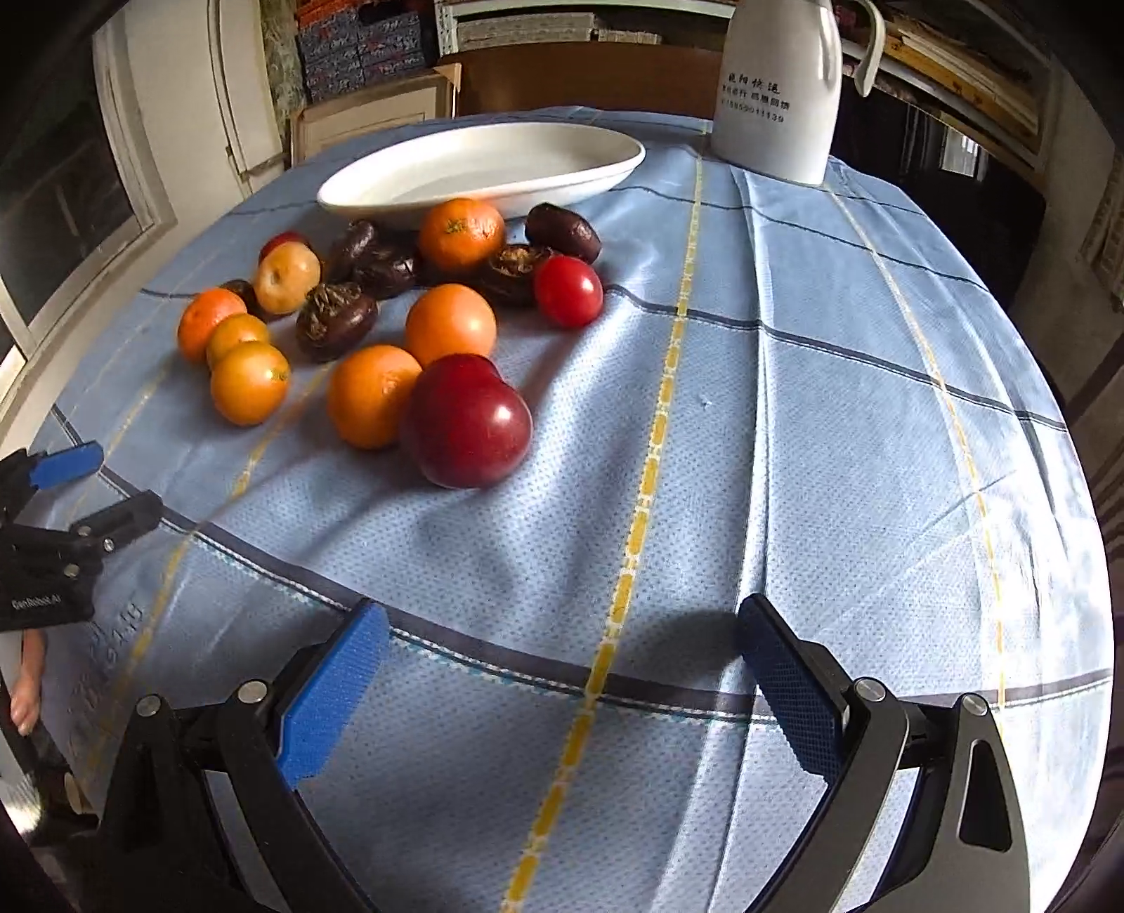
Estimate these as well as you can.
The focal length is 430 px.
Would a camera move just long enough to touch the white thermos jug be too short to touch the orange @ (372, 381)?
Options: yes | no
no
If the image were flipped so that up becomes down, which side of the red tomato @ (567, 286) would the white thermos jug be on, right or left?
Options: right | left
right
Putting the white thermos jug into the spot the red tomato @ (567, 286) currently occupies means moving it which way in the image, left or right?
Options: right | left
left
